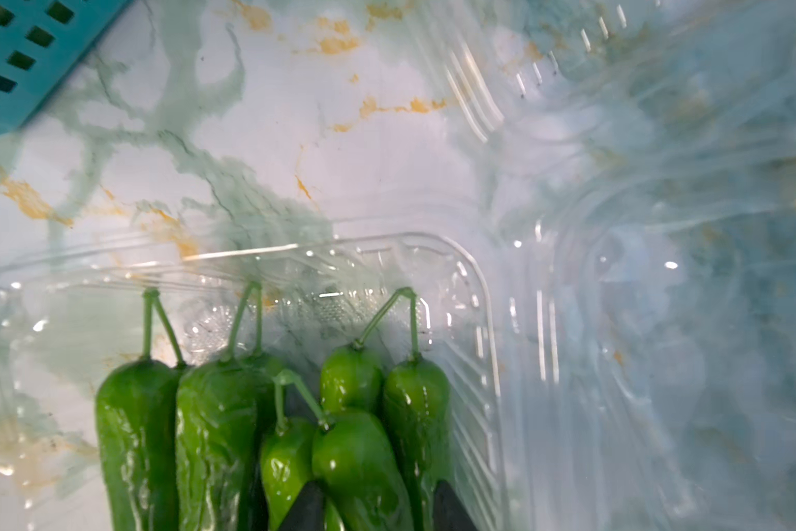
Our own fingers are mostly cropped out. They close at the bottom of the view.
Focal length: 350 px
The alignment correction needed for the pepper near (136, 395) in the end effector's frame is 0.068 metres to the left and 0.020 metres up.
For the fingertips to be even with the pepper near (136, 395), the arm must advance 0.017 metres.
